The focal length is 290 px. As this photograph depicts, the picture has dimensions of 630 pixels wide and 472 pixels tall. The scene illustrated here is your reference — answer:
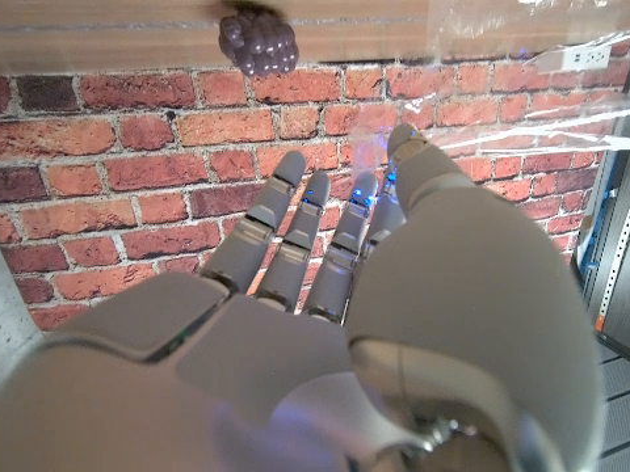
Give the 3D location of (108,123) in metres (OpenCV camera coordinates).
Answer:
(-0.379, -0.191, 0.590)

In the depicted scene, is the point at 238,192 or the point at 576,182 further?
the point at 576,182

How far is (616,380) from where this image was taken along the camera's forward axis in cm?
151.1

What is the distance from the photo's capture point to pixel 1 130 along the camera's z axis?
571mm

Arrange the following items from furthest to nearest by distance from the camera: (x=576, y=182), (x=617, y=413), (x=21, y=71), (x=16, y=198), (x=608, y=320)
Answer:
(x=608, y=320) → (x=617, y=413) → (x=576, y=182) → (x=16, y=198) → (x=21, y=71)

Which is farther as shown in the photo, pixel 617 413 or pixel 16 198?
pixel 617 413

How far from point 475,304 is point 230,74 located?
65.9 cm

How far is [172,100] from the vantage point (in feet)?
1.961

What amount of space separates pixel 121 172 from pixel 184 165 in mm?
114

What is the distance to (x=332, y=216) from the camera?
0.723 meters

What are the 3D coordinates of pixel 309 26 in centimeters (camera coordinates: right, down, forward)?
(-0.5, -24.9, 38.7)

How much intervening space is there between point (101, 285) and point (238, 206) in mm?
330

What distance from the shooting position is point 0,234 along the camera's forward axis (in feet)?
2.019

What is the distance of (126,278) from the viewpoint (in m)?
0.683

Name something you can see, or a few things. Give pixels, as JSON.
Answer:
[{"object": "wrap", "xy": [549, 80]}]

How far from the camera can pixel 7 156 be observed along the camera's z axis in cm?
58.2

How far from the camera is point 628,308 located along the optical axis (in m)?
1.610

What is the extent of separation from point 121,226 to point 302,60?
485 mm
